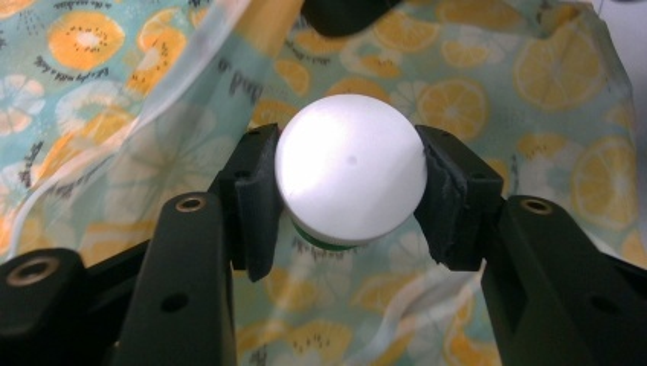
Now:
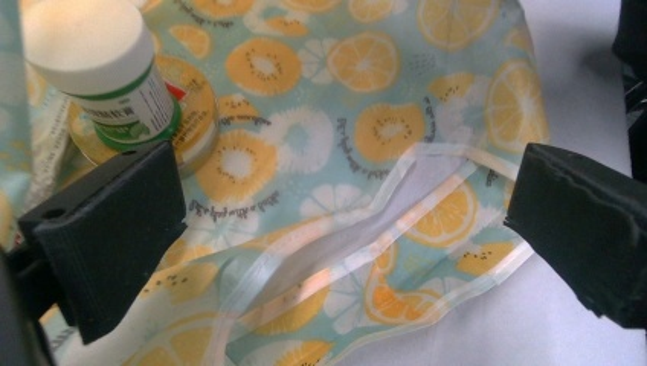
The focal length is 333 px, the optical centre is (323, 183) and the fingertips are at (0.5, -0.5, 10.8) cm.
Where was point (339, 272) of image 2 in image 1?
[423, 319]
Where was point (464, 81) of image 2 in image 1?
[554, 143]
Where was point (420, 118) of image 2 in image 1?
[504, 174]
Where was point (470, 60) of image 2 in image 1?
[564, 124]
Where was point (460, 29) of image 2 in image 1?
[558, 93]
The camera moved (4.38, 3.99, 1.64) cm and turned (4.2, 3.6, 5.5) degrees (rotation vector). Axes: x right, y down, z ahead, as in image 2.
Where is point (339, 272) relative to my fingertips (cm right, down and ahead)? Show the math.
In image 1: (423, 319)
Lens distortion: small
Corrected for the turn = (423, 319) rotated by (-4.2, -3.6, -5.5) degrees = (417, 336)
Disparity in x = 417 − 339 = 78 px
Pixels from centre = 417 − 323 = 94 px
Depth = (focal length × move right − pixels from centre × move ahead) ÷ disparity = (333 × 4.38 − 94 × 1.64) ÷ 78 = (1458.54 − 154.16) ÷ 78 = 1304.38 ÷ 78 = 16.7 cm
Right of the camera = (x − centre x) × depth ÷ focal length = (339 − 323) × 16.7 ÷ 333 = 0.8 cm
Down from the camera = (y − centre y) × depth ÷ focal length = (272 − 183) × 16.7 ÷ 333 = 4.5 cm
Offset = (right, down, depth) − fingertips = (0.8, 4.5, 16.7) − (0.5, -0.5, 10.8) = (0.3, 5.0, 5.9) cm
Between the fingers? no
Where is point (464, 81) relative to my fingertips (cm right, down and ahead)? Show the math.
In image 1: (554, 143)
Lens distortion: small
Corrected for the turn = (554, 143) rotated by (-4.2, -3.6, -5.5) degrees = (519, 149)
Disparity in y = 149 − 81 = 68 px
Pixels from centre = 149 − 183 = -34 px
Depth = (focal length × move down − pixels from centre × move ahead) ÷ disparity = (333 × 3.99 − (-34) × 1.64) ÷ 68 = (1328.67 − (-55.76)) ÷ 68 = 1384.43 ÷ 68 = 20.4 cm
Right of the camera = (x − centre x) × depth ÷ focal length = (464 − 323) × 20.4 ÷ 333 = 8.6 cm
Down from the camera = (y − centre y) × depth ÷ focal length = (81 − 183) × 20.4 ÷ 333 = -6.2 cm
Offset = (right, down, depth) − fingertips = (8.6, -6.2, 20.4) − (0.5, -0.5, 10.8) = (8.1, -5.7, 9.6) cm
Between the fingers? no
